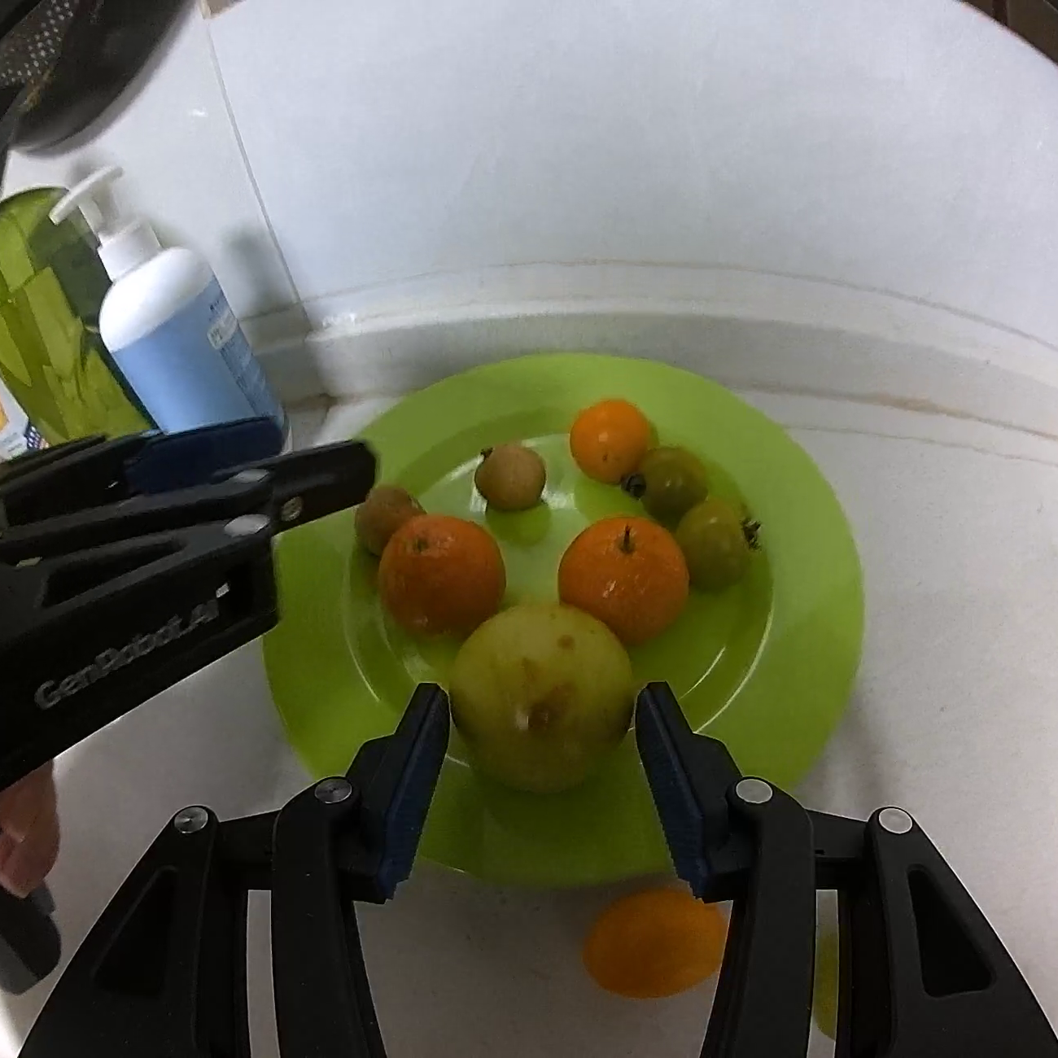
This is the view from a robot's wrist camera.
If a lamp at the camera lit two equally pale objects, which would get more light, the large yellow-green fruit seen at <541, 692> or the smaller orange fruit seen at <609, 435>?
the large yellow-green fruit
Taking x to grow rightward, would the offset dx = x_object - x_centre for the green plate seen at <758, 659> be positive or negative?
positive
